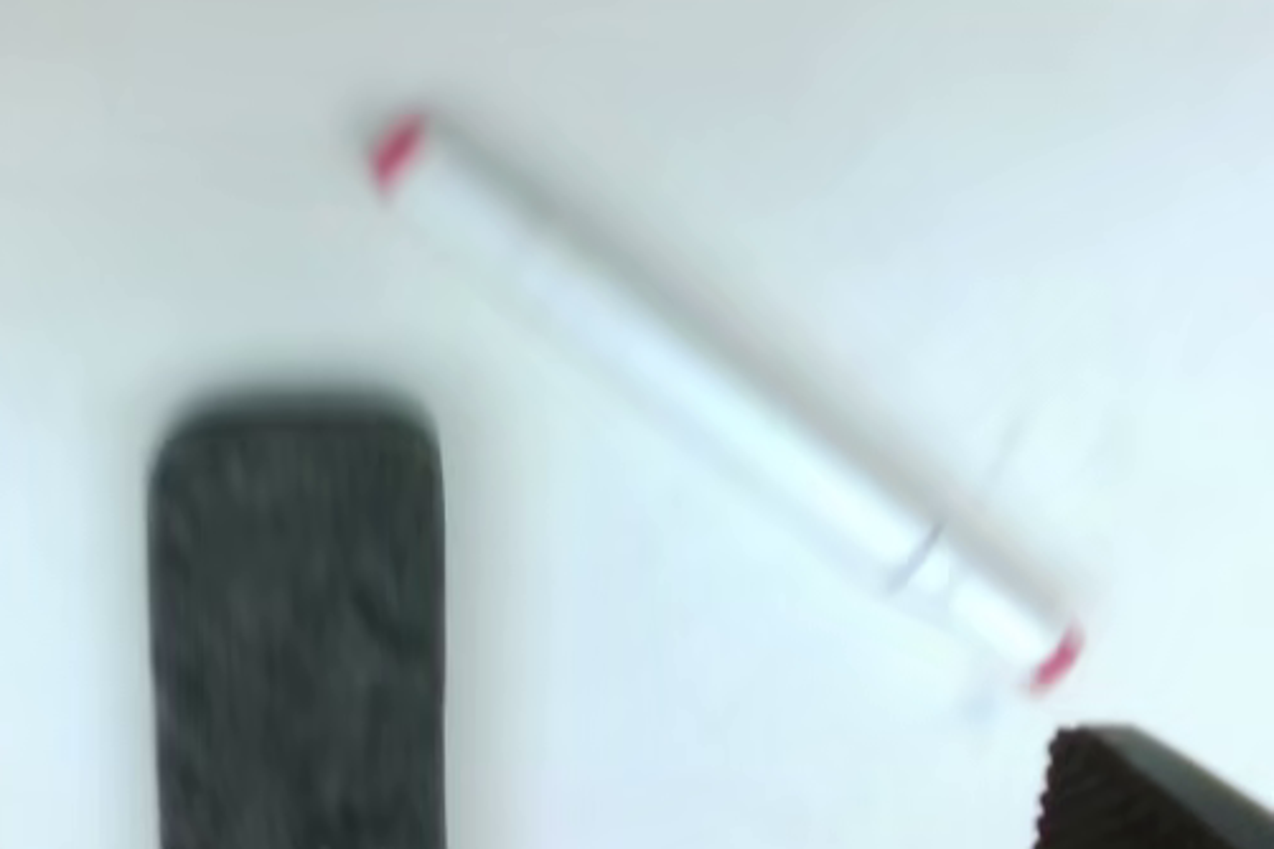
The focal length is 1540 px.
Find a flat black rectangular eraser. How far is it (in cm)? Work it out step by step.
Pixel: (301, 695)
Opposite edges: (154, 692), (444, 690)
Span in pixels = sqrt((444 - 154)**2 + (692 - 690)**2) = 290 px
Physical span ~ 5.0 cm
Depth = focal length * physical span / span in pixels = 1540 * 5.0 / 290 = 26.6 cm
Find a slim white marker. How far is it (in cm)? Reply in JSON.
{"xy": [715, 402], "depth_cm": 27.5}
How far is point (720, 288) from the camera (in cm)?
27.0
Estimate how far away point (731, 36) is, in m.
0.262
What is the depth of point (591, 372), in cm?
27.3
